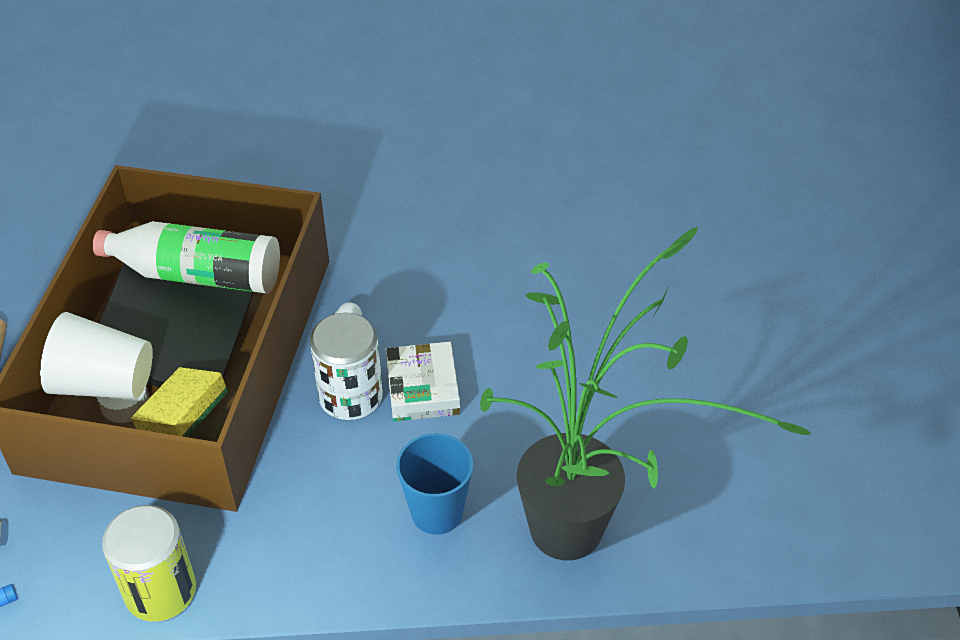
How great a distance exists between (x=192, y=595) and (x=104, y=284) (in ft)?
1.49

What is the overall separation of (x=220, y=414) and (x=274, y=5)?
78.4 cm

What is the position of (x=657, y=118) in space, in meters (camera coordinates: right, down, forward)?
(0.249, -0.282, 1.862)

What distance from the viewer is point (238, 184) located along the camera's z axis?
160.1 centimetres

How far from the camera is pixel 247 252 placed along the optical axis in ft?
4.89

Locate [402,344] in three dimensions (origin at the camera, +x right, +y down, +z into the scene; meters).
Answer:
(-0.093, 0.029, 1.592)

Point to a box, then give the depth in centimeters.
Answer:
(422, 381), 151.7 centimeters

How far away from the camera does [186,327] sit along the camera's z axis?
1.54 m

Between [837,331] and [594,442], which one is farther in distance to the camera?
[837,331]

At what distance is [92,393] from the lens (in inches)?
56.40

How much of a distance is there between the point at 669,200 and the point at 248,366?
2.085 feet

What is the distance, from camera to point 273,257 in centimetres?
152.6

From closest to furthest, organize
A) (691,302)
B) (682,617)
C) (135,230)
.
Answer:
(682,617) < (135,230) < (691,302)

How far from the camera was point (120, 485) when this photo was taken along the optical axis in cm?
144.3

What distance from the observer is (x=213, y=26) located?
2002 mm

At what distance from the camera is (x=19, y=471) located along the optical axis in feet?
4.80

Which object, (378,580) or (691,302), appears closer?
(378,580)

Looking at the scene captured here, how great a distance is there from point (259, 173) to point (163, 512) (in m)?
0.62
